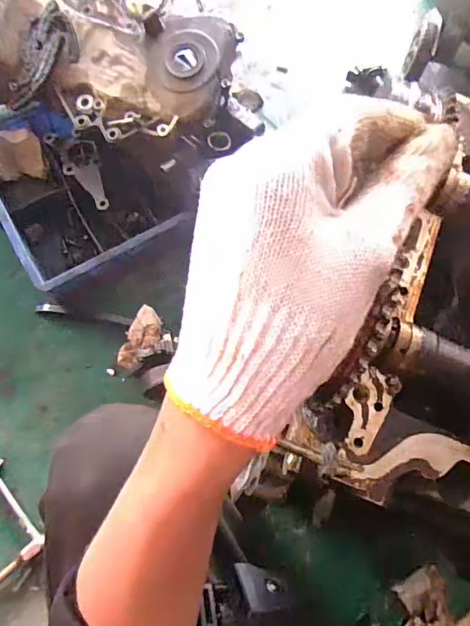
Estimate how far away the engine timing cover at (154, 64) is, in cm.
74.6
